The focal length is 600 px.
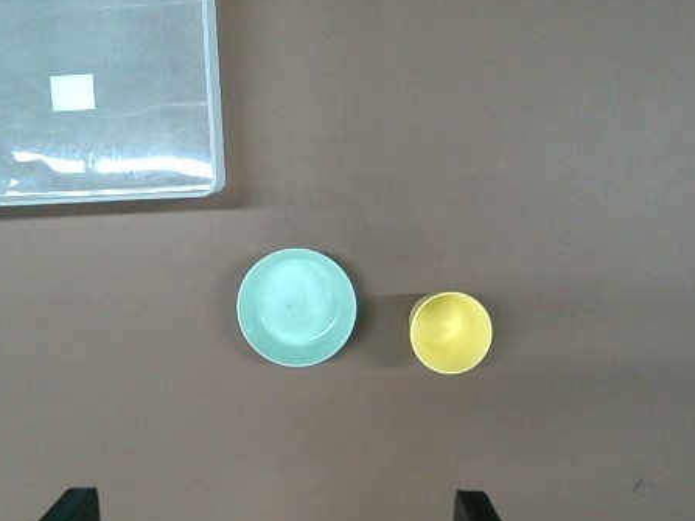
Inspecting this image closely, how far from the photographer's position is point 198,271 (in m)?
0.635

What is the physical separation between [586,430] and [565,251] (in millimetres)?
196

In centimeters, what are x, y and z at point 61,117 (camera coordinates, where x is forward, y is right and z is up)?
(62.2, -30.0, 15.0)

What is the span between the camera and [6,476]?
0.642m

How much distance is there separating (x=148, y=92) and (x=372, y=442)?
440 mm

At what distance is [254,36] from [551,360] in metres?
0.458

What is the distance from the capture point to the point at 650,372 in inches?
25.64

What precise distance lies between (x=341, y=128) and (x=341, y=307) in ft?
0.605

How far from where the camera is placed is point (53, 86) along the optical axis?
0.620 meters

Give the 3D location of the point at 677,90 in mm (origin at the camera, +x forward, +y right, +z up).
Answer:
(635, 332, 170)

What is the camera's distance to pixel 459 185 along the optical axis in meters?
0.636

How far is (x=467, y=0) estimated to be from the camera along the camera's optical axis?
626mm

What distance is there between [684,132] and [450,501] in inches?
18.00

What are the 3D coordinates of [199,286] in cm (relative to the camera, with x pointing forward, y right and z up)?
(63.6, -15.8, -2.9)

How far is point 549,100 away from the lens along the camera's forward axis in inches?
24.93

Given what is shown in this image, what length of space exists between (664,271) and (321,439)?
0.404m

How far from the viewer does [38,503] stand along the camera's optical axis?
644mm

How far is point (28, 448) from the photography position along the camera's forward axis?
0.640 metres
